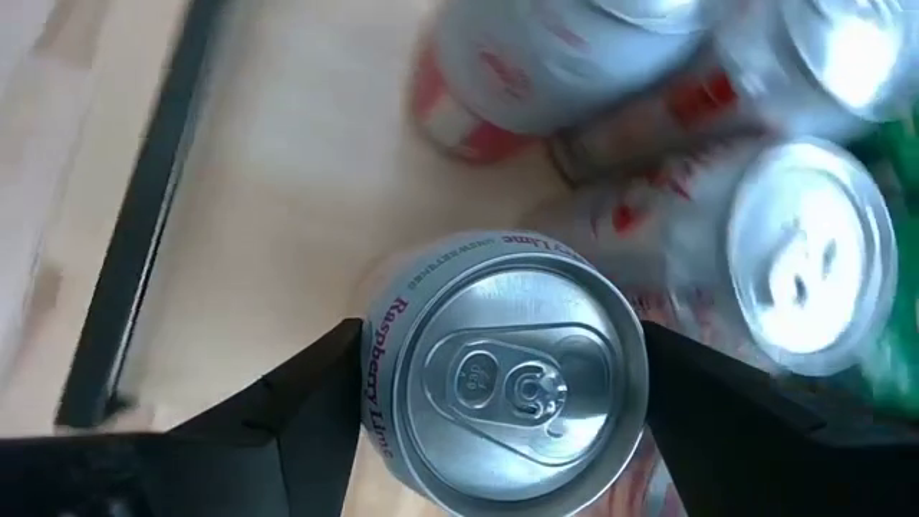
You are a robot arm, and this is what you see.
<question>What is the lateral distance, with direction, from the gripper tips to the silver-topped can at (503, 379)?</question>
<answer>That's 4 mm left.</answer>
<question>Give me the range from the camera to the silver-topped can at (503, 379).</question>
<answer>Roughly 89 mm from the viewpoint.</answer>
